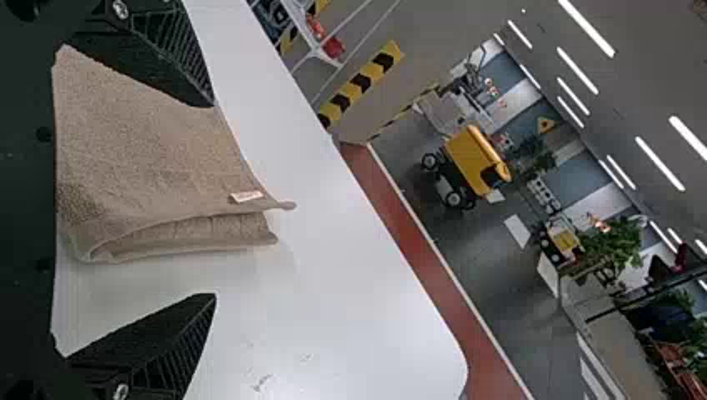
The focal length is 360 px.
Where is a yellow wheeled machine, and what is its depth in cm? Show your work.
Position in the image: (467, 165)
Edge pixels: (448, 141), (483, 196)
Size in the image = sqrt((483 - 448)^2 + (196 - 141)^2) = 65 px
Actual size: about 72.7 cm
Depth = focal length * actual size / size in the image = 360 * 72.7 / 65 = 402.6 cm
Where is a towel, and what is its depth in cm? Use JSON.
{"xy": [154, 170], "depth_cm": 28.0}
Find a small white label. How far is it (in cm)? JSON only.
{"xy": [244, 195], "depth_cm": 33.2}
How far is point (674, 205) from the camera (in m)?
7.925
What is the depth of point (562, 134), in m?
10.843
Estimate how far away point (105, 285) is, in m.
0.214
